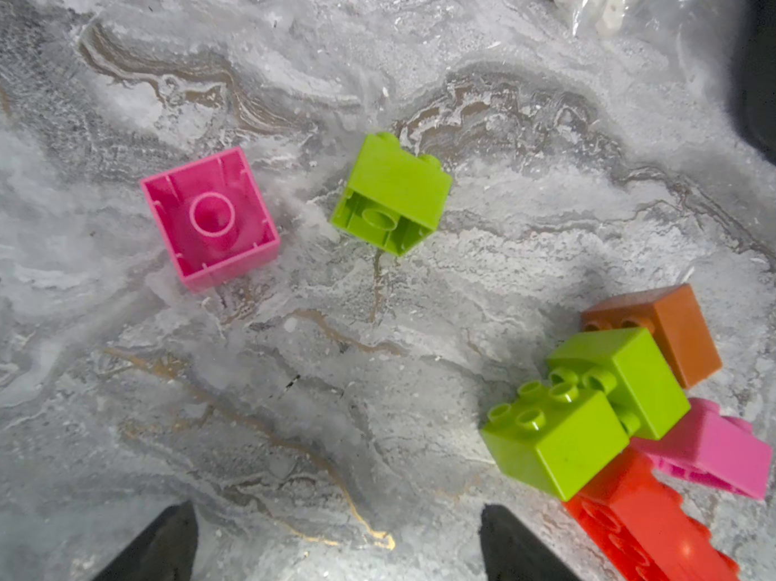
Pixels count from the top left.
- If the camera turned away from the magenta brick at (709, 452) by mistake, from which edge of the view would the magenta brick at (709, 452) leave, left or right?
- right
- Tap the lime brick at (556, 436) on its left side, camera view. Does the lime brick at (556, 436) end up farther or closer, relative to the green brick at (388, 210)?
- farther
- Turn this photo upside down. Is the magenta brick at (709, 452) then to the left or right of the gripper?
- left
- If a robot that mixes up left and right were told to grab the one on the right in this view, which of the green brick at (388, 210) or the lime brick at (556, 436) would it grab?
- the green brick
- Scanning the photo from top to bottom, do you reach the lime brick at (556, 436) after the green brick at (388, 210)?
- yes
